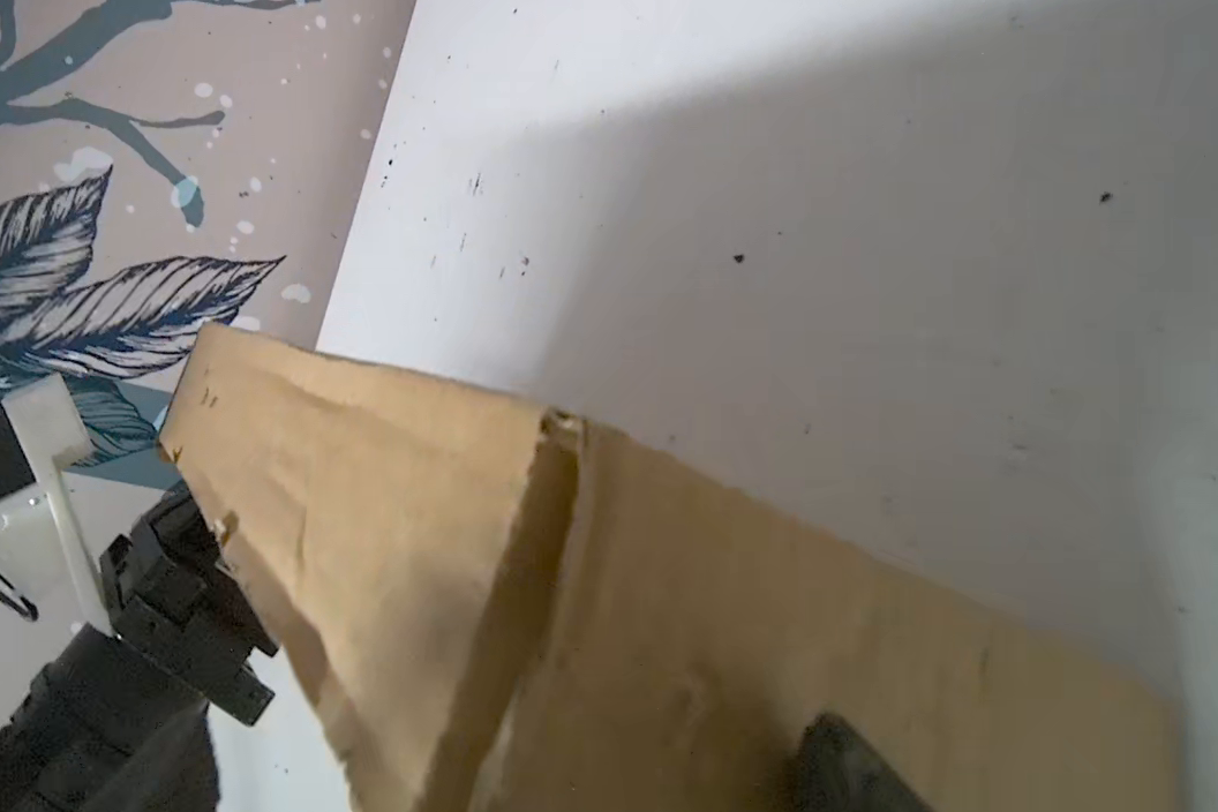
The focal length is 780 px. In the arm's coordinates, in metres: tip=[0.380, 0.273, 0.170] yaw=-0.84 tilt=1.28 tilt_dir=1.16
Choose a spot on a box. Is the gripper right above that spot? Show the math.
Box: pixel (566, 634)
Going straight down, the gripper lands at: (498, 753)
Offset right in the picture ≈ 0.021 m
Offset up in the picture ≈ 0.008 m
Picture right, in the arm's axes = (cos(yaw), sin(yaw)) = (cos(-0.84), sin(-0.84)) = (0.667, -0.745)
Picture up, in the arm's axes = (-sin(yaw), cos(yaw)) = (0.745, 0.667)
Move = offset right × picture right + offset up × picture up = 0.021 × (0.667, -0.745) + 0.008 × (0.745, 0.667) = (0.020, -0.010) m
New position = tip + move = (0.380, 0.273) + (0.020, -0.010) = (0.400, 0.263) m
Length of the move = √(0.020² + (-0.010)²) = 0.022 m
Lined up (within 0.02 m)? 0.022 ≥ 0.02, so no
